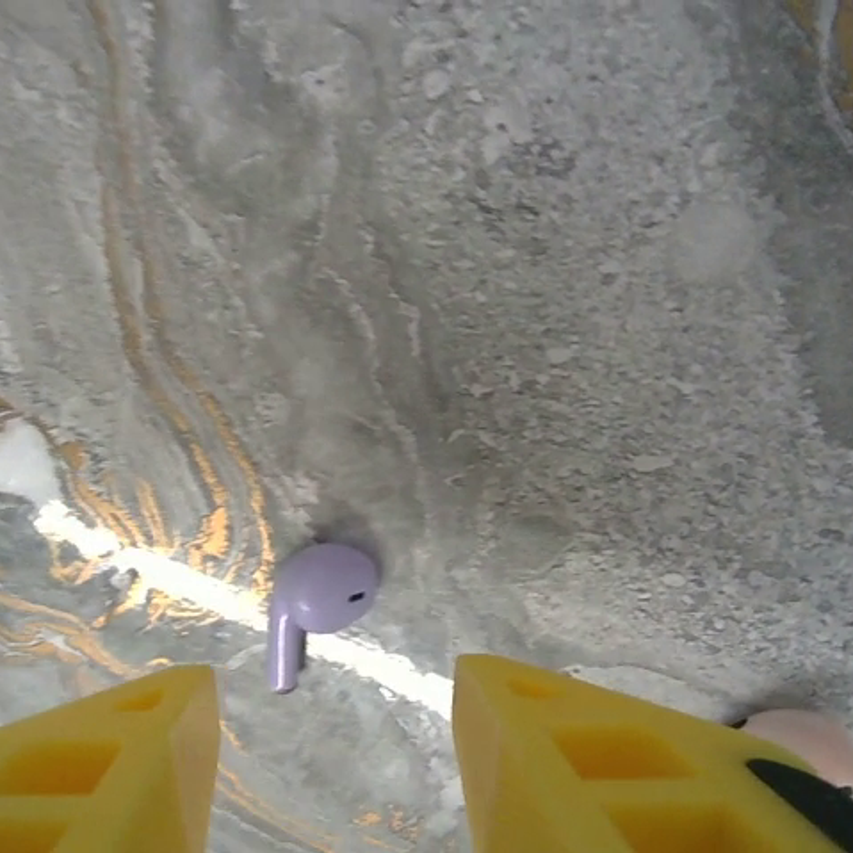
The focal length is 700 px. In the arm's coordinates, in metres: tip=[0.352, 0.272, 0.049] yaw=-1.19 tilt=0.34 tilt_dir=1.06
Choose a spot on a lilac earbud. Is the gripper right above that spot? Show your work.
Lilac earbud: at (326, 586)
Where the gripper would land: (366, 606)
Error right in the picture ≈ -0.007 m
Error up in the picture ≈ 0.005 m
Picture right, in the arm's axes = (cos(yaw), sin(yaw)) = (cos(-1.19), sin(-1.19)) = (0.372, -0.928)
Picture up, in the arm's axes = (-sin(yaw), cos(yaw)) = (0.928, 0.372)
Move = error right · picture right + error up · picture up = -0.007 · (0.372, -0.928) + 0.005 · (0.928, 0.372) = (0.002, 0.008) m
New position = tip + move = (0.352, 0.272) + (0.002, 0.008) = (0.354, 0.280) m
Length of the move = √(0.002² + 0.008²) = 0.008 m
Lined up (within 0.02 m)? 0.008 < 0.02, so yes
